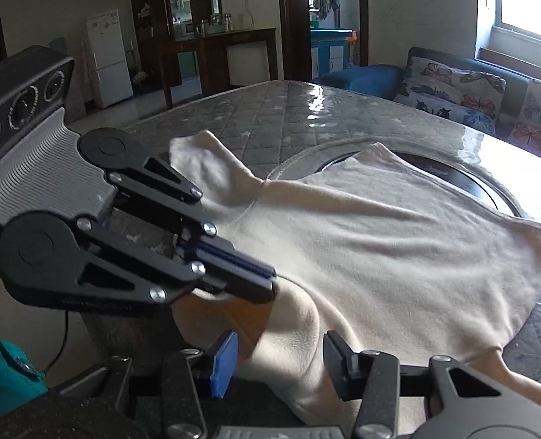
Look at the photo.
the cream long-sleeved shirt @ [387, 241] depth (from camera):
11.2 inches.
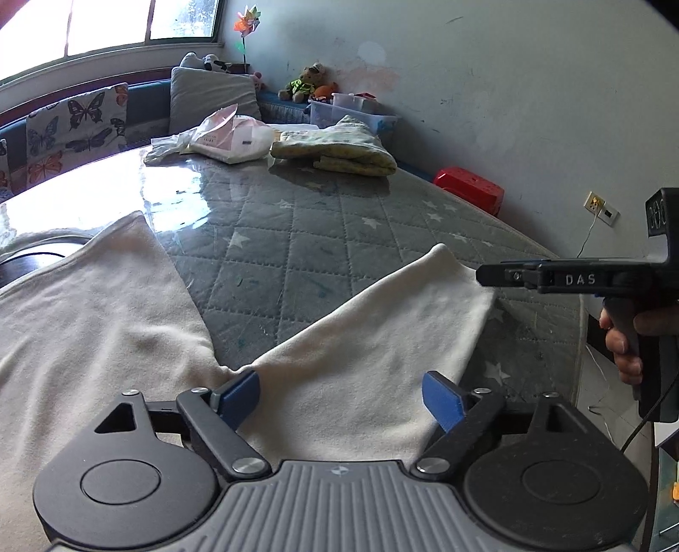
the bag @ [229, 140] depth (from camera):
14.8 inches.
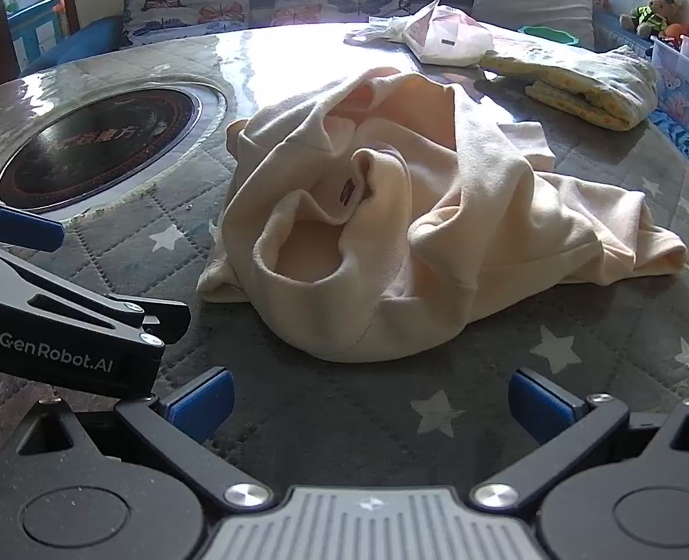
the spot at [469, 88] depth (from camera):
15.6 inches.
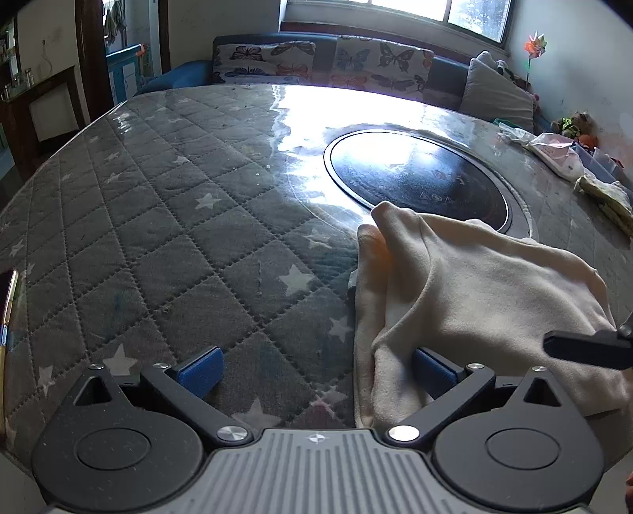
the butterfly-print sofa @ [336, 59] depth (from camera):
55.8 inches.
